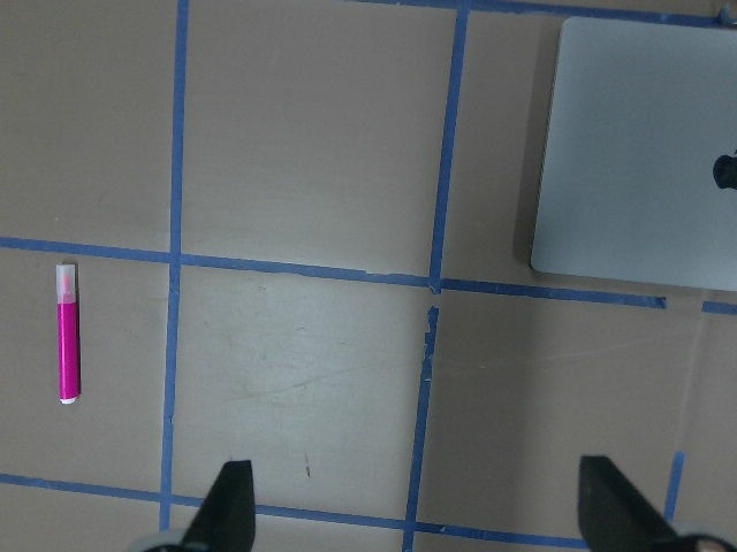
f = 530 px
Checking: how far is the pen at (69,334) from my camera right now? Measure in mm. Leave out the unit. 502
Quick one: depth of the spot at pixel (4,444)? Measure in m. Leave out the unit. 0.529
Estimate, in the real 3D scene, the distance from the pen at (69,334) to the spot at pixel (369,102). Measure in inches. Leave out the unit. 13.8
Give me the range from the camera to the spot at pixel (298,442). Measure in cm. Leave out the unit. 51.3
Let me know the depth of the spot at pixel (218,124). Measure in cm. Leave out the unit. 47.6
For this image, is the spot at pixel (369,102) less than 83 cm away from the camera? yes
